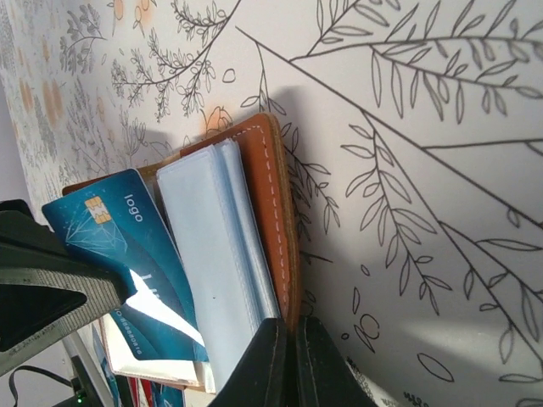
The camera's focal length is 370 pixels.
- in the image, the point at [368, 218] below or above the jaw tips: above
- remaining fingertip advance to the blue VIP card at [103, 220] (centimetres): 5.8
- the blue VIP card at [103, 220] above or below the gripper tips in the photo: above
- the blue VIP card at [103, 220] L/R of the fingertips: left
